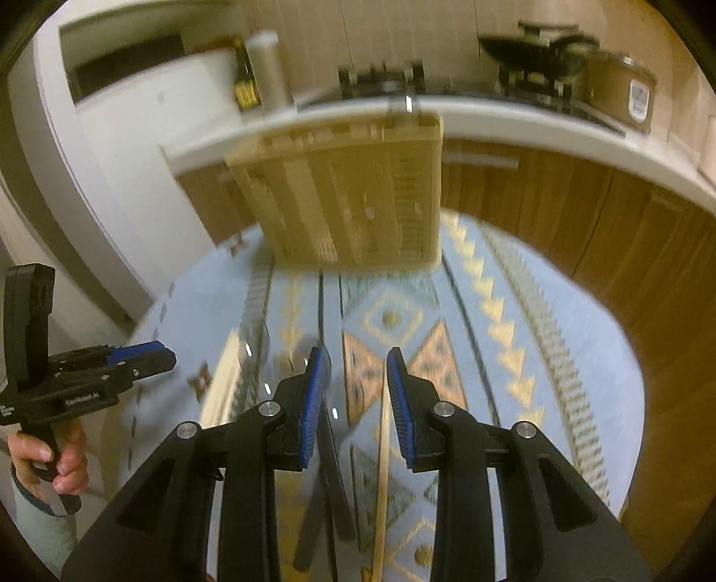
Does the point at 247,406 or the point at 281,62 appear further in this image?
the point at 281,62

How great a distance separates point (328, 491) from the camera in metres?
0.161

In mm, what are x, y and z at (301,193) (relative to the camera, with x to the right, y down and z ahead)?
(-47, -84, 222)

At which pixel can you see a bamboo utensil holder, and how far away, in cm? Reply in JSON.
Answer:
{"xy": [353, 197], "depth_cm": 21.7}

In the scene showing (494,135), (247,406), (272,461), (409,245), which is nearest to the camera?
(272,461)

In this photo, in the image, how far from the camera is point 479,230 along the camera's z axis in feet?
0.976

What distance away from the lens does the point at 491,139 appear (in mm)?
363

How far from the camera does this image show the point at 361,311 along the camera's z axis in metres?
0.259

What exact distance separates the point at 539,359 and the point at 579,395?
53 mm

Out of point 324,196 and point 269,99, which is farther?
point 269,99

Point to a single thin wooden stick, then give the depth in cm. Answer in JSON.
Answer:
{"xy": [382, 484], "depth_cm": 16.0}

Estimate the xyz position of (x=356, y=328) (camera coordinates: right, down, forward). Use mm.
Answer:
(0, 33, 248)

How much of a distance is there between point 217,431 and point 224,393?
0.607 ft

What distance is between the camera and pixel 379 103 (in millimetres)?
405

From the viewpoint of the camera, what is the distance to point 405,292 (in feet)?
0.864

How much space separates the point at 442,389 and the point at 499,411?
0.050 m

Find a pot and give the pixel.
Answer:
(620, 90)

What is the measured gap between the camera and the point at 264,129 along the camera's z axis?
0.431 meters

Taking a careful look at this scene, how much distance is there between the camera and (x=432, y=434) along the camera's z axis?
0.072m

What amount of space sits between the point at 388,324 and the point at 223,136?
0.516 m
